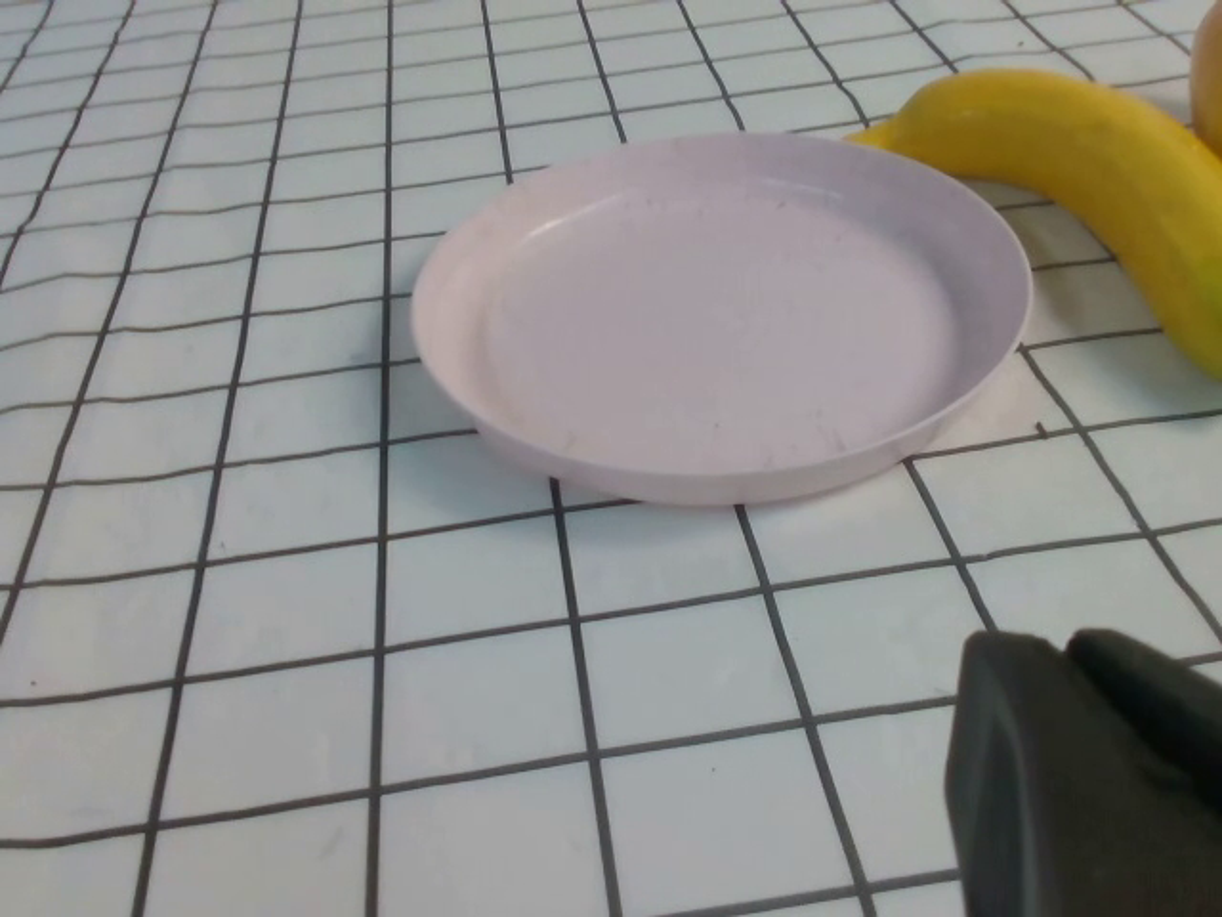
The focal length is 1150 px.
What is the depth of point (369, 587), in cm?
29.9
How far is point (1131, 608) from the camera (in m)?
0.27
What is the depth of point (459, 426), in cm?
34.4
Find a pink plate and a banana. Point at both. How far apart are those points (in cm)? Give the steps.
Pink plate: at (726, 316), depth ~ 37.0 cm
Banana: at (1089, 161), depth ~ 36.9 cm
Difference across the image ~ 12.4 cm
Depth difference = 37.0 - 36.9 = 0.1 cm
Total distance = sqrt(difference across the image**2 + depth difference**2) = sqrt(12.4**2 + 0.1**2) = 12.4 cm
